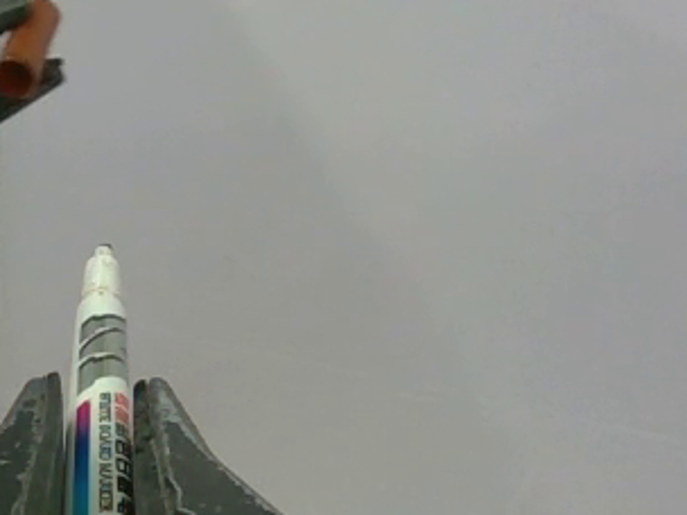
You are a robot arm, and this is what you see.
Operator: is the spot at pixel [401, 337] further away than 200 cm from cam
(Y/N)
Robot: N
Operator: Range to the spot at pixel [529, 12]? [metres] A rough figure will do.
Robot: Roughly 0.76 m.
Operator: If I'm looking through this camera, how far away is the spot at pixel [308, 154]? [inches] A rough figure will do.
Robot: Looks like 33 in.
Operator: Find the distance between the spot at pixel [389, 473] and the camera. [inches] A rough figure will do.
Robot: The depth is 33 in.
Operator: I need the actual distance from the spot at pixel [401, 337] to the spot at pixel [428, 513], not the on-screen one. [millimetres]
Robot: Straight line: 146 mm.
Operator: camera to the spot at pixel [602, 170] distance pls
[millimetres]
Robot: Approximately 755 mm.
